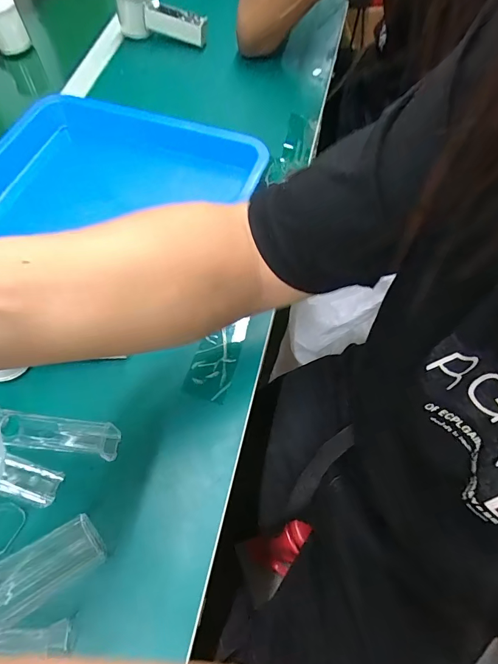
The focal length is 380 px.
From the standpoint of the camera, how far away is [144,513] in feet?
1.00

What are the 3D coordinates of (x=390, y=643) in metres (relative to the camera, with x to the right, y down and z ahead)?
(0.137, 0.305, 0.343)

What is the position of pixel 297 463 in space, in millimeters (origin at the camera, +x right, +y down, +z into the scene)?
(61, 175, 479)

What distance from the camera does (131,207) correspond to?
1.982ft

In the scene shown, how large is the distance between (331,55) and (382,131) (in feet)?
1.74

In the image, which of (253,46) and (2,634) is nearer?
(2,634)

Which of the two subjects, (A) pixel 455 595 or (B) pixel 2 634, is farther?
(A) pixel 455 595

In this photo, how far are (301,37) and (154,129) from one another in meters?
0.28

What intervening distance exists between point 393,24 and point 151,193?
1.704 ft

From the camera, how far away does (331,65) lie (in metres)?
0.66

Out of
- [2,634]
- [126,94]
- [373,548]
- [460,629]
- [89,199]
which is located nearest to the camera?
[2,634]

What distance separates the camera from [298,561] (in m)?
0.45

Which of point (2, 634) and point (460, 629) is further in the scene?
point (460, 629)

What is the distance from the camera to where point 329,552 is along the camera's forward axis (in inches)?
16.38

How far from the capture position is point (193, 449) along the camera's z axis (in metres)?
0.34

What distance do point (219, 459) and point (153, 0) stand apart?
27.75 inches

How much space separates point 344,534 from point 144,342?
34.9cm

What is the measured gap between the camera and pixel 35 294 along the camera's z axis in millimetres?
173

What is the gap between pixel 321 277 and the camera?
279 millimetres

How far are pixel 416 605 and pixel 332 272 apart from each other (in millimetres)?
349

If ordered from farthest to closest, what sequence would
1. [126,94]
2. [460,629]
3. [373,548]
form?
[126,94]
[373,548]
[460,629]

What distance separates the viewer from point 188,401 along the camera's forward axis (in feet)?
1.18

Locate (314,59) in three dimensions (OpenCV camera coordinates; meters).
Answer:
(0.100, -0.417, 0.650)
